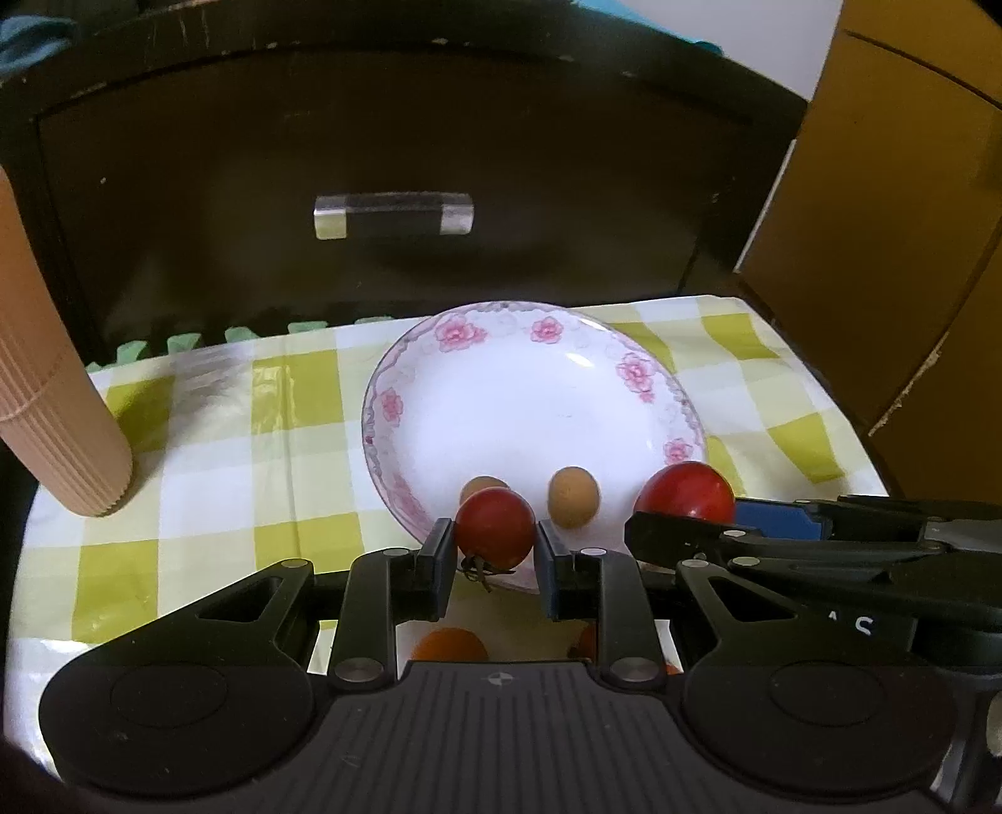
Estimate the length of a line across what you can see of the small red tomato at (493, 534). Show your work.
Real size ≈ 2.7 cm
Edge pixels: (469, 496), (515, 569)
Apparent size = √((515 - 469)² + (569 - 496)²) = 86 px
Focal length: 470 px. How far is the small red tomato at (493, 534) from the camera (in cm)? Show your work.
Distance = focal length × real size / apparent size = 470 × 2.7 / 86 = 14.8 cm
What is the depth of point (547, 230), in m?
0.290
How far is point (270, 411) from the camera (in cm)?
25.2
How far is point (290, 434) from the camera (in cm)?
24.5
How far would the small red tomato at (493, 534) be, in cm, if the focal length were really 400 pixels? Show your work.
Distance = focal length × real size / apparent size = 400 × 2.7 / 86 = 12.6 cm
